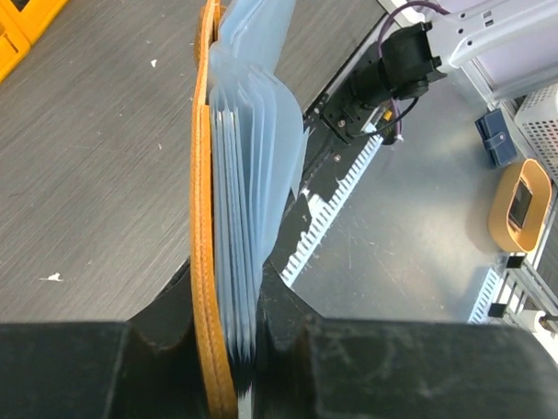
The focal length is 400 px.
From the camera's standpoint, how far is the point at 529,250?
80.5cm

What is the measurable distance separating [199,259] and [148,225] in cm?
40.4

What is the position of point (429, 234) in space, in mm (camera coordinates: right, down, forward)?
(257, 43, 712)

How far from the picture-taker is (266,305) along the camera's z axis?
9.1 cm

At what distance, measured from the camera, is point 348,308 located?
0.595 metres

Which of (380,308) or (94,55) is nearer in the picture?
(94,55)

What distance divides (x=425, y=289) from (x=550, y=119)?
17.62 inches

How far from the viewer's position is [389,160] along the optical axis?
0.682 m

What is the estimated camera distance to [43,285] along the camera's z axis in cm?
38.3

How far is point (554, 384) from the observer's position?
3.3 cm

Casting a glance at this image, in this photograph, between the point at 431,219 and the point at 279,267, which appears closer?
the point at 279,267

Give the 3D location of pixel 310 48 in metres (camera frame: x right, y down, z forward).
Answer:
(0.047, -0.248, 0.621)

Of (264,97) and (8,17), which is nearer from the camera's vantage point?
(264,97)

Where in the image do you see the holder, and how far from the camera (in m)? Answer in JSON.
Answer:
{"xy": [252, 155], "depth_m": 0.086}

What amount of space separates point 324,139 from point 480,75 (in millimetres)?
452

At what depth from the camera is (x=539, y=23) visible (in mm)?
455

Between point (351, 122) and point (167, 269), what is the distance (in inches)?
14.34

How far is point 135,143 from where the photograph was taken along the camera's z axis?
45.4cm
